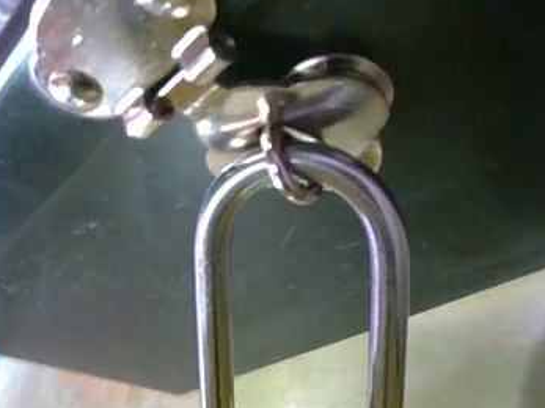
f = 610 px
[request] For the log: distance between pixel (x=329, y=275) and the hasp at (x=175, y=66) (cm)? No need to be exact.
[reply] 5 cm.
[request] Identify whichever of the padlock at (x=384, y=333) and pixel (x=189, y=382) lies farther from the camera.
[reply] Pixel (x=189, y=382).
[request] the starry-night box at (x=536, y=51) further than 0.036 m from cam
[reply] Yes.
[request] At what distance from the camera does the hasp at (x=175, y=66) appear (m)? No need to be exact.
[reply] 0.07 m.
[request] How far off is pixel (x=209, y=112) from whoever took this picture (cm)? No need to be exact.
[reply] 7 cm.
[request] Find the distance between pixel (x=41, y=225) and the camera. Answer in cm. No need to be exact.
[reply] 10 cm.
